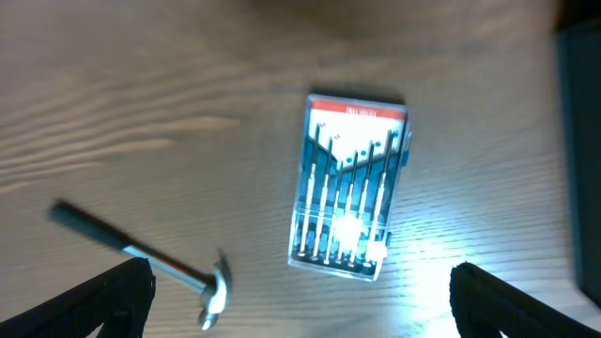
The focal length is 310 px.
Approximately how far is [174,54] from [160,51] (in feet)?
0.039

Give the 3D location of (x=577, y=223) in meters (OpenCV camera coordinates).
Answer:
(0.185, 0.037, 0.203)

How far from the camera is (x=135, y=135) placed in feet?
0.832

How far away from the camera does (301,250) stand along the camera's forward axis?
24.1 centimetres

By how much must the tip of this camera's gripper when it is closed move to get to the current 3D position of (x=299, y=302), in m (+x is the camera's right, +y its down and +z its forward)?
(-0.002, 0.082, 0.168)

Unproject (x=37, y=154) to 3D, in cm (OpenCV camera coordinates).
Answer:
(-24.3, -1.4, 27.6)

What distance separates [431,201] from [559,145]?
0.088 metres

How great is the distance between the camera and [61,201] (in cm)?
28.3

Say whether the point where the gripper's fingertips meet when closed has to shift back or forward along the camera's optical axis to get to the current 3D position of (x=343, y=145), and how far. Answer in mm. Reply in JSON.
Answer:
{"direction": "forward", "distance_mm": 124}

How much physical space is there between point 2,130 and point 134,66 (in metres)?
0.154

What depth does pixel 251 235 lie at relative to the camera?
25.6cm

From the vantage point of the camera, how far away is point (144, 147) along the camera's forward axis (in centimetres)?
25.5

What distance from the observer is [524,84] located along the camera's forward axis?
0.195 meters

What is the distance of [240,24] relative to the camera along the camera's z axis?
0.715ft

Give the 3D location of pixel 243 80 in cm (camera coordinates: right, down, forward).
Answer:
(-4.4, -6.6, 22.7)

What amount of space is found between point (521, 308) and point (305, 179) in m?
0.172

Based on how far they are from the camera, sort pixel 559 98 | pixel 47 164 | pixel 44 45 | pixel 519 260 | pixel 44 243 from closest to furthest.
pixel 559 98
pixel 519 260
pixel 44 45
pixel 47 164
pixel 44 243

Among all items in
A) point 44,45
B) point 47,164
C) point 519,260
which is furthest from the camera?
point 47,164

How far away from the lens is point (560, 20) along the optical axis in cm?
18.4

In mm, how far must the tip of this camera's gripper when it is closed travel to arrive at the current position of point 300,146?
145

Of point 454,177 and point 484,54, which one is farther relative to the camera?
point 454,177

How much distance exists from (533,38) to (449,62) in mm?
50

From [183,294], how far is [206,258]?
4.8 centimetres

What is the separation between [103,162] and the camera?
0.265 m

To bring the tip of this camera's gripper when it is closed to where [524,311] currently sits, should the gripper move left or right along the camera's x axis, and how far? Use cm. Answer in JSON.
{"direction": "right", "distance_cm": 4.8}

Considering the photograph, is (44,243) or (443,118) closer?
(443,118)

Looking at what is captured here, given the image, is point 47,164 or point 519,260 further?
point 47,164
